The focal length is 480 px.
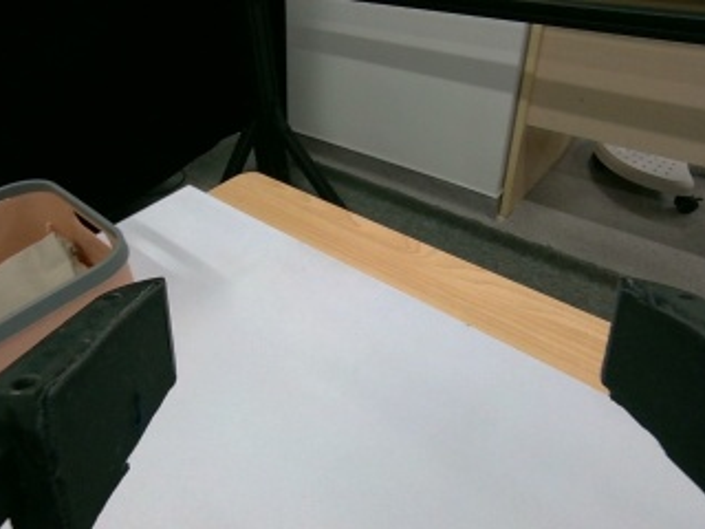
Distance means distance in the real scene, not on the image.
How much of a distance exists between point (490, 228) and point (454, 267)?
1.078 m

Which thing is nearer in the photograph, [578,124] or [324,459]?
[324,459]

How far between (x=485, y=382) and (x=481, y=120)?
1.204 meters

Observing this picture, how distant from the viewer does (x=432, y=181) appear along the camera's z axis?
165.8 cm

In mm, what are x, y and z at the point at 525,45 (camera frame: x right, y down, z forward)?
(443, -563, 1230)

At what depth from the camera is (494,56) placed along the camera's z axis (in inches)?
50.77

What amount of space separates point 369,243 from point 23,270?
0.344m

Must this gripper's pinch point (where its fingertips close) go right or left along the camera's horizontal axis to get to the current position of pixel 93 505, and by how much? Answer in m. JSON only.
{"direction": "left", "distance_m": 0.043}

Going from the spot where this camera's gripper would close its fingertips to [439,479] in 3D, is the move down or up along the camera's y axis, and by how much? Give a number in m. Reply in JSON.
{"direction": "down", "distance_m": 0.133}

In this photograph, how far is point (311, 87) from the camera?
5.699 feet

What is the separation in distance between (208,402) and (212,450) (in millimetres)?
42

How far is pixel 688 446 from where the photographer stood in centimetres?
7.6

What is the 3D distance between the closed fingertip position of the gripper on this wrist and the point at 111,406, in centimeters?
6.1

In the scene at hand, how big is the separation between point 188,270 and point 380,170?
1.354 metres

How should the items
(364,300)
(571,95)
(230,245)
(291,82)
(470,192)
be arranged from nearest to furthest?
(364,300), (230,245), (571,95), (470,192), (291,82)

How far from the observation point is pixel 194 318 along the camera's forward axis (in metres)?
0.435

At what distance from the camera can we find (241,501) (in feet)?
1.012

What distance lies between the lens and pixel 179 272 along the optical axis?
19.14 inches

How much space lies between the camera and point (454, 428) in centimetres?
34.1

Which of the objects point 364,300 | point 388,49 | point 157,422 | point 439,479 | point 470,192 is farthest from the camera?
point 470,192

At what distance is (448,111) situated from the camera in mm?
1464

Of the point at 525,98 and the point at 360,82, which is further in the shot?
the point at 360,82

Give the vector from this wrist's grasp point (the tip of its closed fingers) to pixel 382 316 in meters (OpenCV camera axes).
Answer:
(0.019, 0.038, 0.314)

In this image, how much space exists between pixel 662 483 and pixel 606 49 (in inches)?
45.05

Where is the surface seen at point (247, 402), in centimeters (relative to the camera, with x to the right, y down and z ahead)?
(-8.1, 10.6, 36.5)

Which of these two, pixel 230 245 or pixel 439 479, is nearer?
pixel 439 479

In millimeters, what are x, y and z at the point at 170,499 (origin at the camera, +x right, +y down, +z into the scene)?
(-120, 155, 311)
